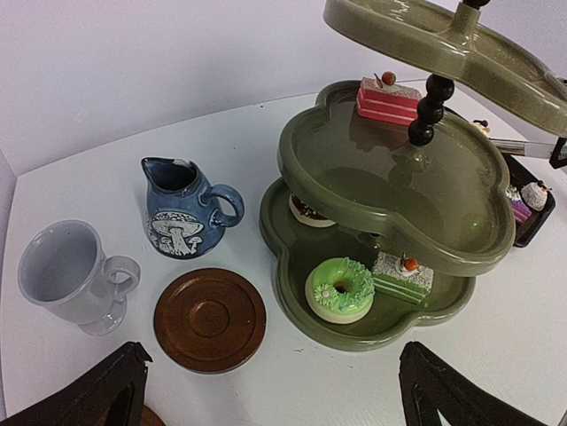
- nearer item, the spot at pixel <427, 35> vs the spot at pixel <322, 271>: the spot at pixel <427, 35>
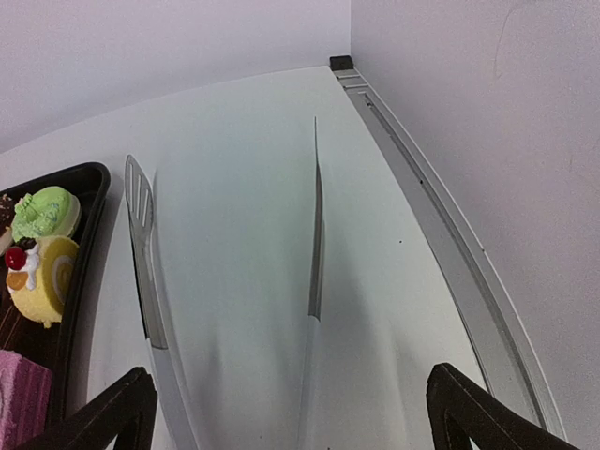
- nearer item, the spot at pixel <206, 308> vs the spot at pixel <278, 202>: the spot at pixel <206, 308>
